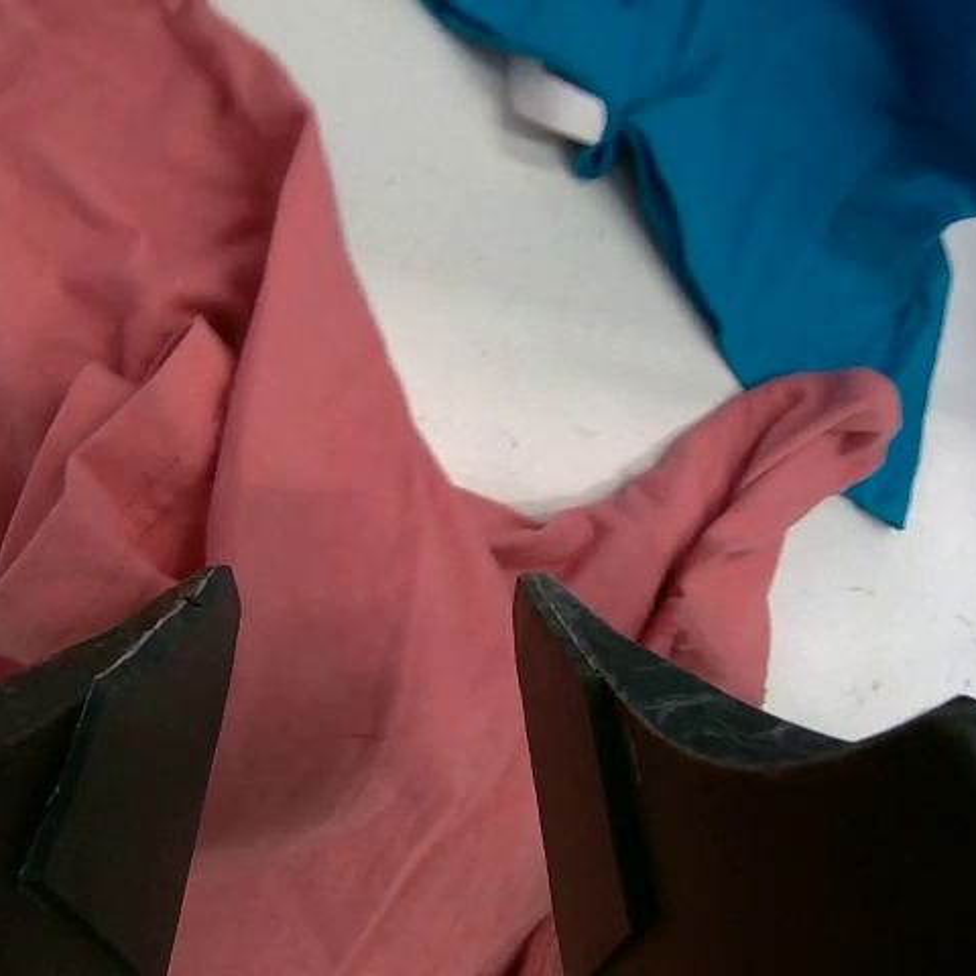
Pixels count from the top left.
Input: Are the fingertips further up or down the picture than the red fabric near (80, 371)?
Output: In the picture, the fingertips appear further down.
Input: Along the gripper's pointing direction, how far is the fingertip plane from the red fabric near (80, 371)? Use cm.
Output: 6.4 centimeters forward.
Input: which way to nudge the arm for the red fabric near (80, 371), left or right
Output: Easy: left.
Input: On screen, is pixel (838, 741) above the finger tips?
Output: No.
